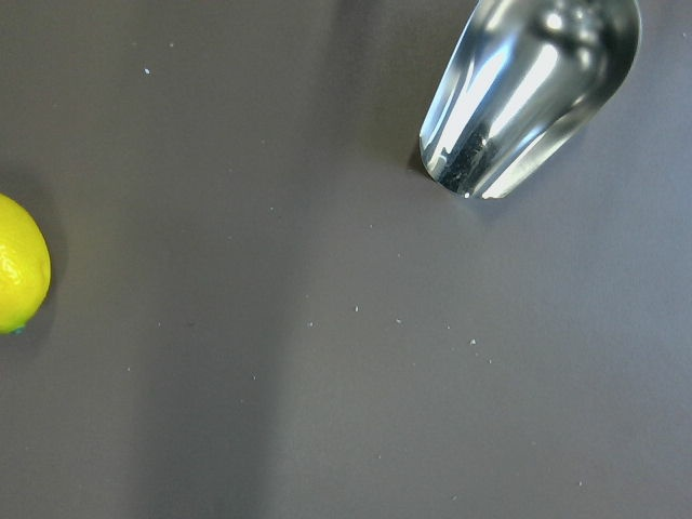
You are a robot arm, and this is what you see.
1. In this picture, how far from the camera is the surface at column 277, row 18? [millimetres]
325
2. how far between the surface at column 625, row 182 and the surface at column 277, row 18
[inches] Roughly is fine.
10
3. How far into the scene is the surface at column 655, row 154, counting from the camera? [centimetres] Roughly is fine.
33
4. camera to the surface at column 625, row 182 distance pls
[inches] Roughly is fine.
13
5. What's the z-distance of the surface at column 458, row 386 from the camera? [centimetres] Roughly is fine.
33
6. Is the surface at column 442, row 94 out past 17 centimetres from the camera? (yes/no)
yes
